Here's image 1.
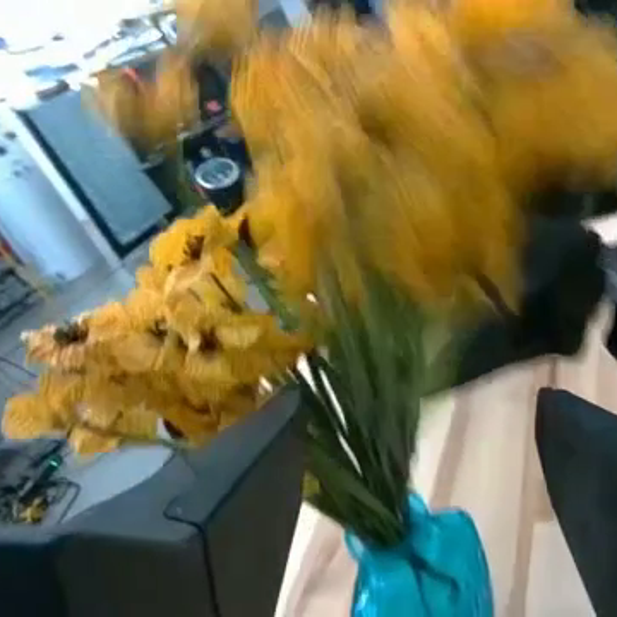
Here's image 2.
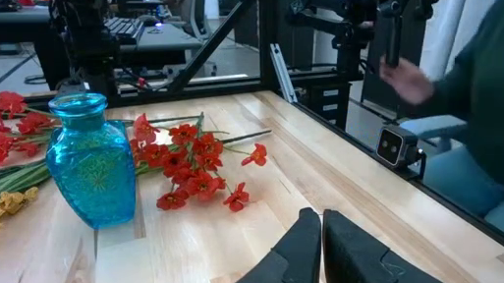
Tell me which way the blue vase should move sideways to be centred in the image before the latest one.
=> Left
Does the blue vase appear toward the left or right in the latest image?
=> Left
